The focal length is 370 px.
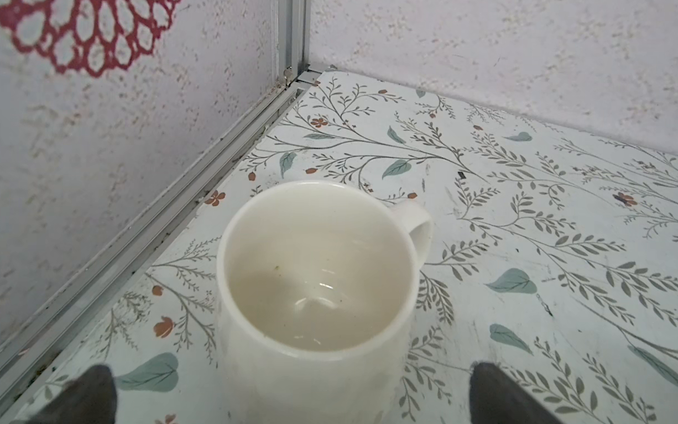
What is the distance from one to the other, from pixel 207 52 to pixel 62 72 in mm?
144

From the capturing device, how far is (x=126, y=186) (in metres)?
0.29

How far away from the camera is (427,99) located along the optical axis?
15.72 inches

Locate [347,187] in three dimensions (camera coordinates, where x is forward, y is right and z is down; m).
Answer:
(0.171, 0.002, -0.011)

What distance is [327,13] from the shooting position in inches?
16.92

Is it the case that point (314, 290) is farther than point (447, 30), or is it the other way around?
point (447, 30)

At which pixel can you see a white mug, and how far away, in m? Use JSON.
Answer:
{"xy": [315, 304], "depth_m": 0.222}

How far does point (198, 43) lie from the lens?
0.31 meters

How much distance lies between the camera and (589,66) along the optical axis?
1.238 feet

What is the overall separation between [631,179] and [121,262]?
41.1cm

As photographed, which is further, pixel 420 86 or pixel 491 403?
pixel 420 86

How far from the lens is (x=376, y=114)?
0.37 metres

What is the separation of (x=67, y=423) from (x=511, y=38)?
0.44 m

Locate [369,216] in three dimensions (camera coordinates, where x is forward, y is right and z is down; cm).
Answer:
(17.0, 1.2, 0.1)

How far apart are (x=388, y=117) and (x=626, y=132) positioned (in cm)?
24.0

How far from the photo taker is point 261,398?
142mm

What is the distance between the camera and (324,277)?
0.21m

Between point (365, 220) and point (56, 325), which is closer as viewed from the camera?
point (365, 220)
